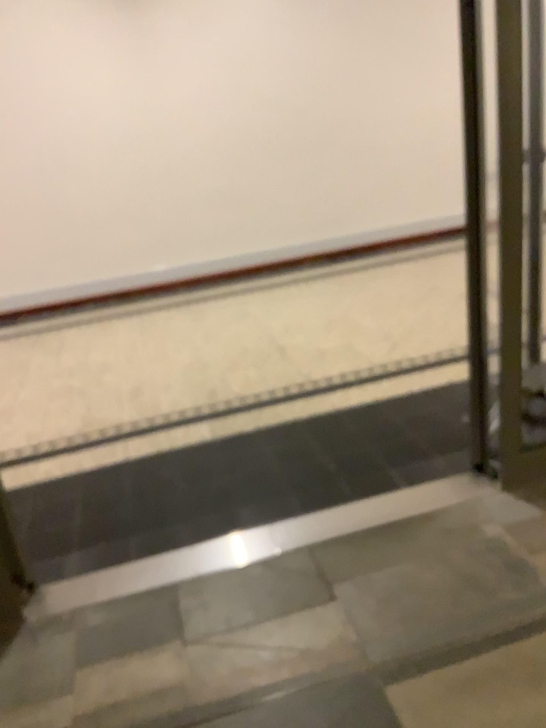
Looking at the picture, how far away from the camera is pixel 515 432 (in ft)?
6.91

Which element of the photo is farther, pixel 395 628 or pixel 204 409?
pixel 204 409

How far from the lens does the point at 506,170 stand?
6.15 ft

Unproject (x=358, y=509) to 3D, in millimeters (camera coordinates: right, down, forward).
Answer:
(308, 544, 2191)

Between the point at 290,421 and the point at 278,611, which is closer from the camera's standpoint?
the point at 278,611

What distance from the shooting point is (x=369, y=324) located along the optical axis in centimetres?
411

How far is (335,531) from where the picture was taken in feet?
6.87

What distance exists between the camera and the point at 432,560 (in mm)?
1905

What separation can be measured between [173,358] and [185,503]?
5.59 ft

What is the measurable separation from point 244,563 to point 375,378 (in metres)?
1.53

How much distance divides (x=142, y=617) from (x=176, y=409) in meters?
1.47

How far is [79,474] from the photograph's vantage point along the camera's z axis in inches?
107

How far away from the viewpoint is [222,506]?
2.34 meters

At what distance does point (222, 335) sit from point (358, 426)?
1.73 meters

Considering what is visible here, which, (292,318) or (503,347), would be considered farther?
(292,318)

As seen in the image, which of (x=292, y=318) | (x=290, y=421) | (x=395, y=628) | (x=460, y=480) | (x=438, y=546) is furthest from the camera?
(x=292, y=318)

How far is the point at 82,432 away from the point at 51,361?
1.35 metres

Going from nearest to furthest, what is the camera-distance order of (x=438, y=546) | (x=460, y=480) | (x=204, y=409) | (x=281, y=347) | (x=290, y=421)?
1. (x=438, y=546)
2. (x=460, y=480)
3. (x=290, y=421)
4. (x=204, y=409)
5. (x=281, y=347)

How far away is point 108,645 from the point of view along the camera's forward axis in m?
1.76

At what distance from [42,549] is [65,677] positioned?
2.11 ft

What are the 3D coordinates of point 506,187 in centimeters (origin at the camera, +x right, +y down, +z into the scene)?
(71, -51, 186)

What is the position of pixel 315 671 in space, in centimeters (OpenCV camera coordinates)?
(11, 82, 161)

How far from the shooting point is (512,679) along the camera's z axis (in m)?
1.50
